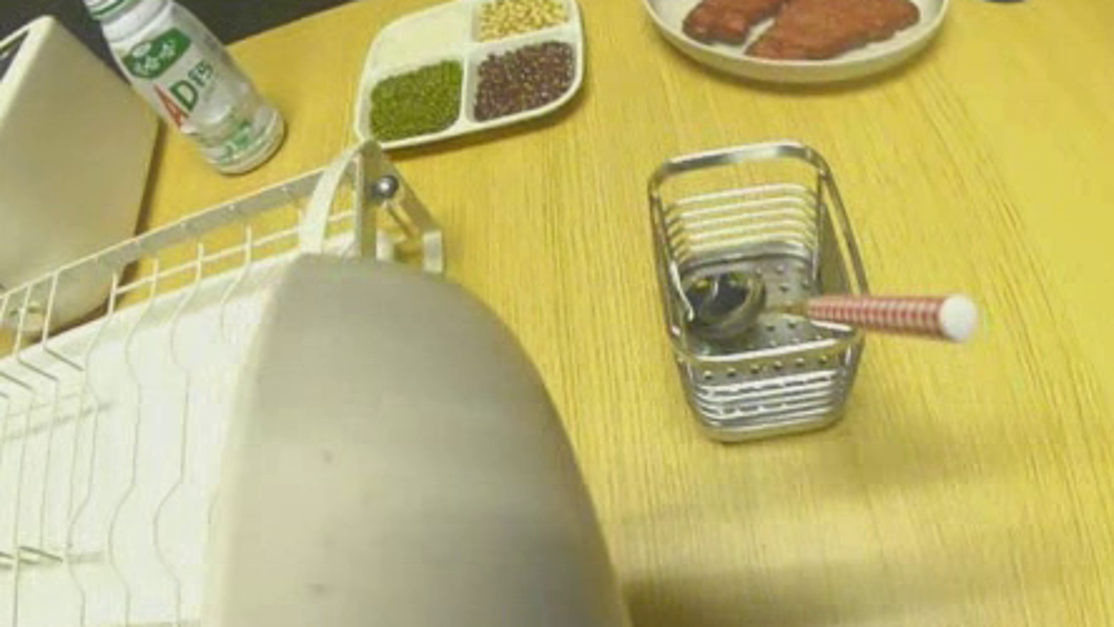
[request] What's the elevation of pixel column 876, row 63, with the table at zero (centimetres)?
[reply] about 1.6 centimeters
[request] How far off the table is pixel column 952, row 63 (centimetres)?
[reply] about 0.0 centimeters
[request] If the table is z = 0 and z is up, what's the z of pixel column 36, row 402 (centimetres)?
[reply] about 1.5 centimeters
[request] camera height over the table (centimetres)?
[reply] about 34.6 centimeters
